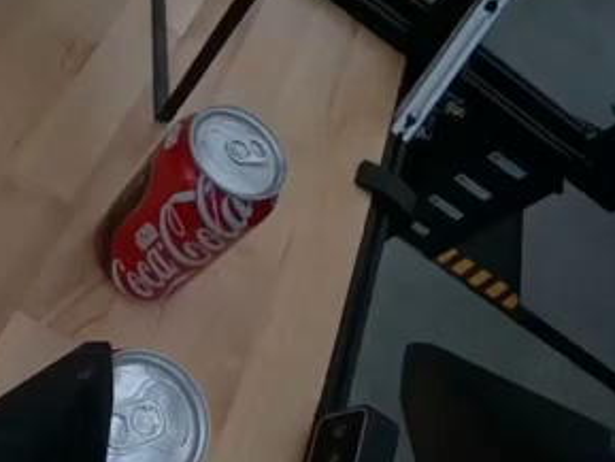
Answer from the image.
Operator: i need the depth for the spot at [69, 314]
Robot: Approx. 374 millimetres
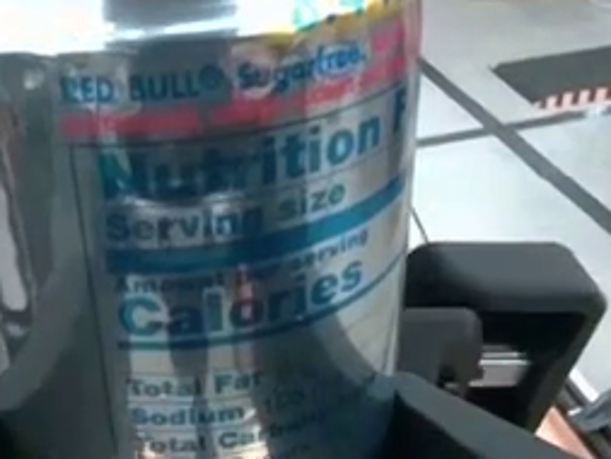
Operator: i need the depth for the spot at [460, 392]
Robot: Approx. 185 millimetres
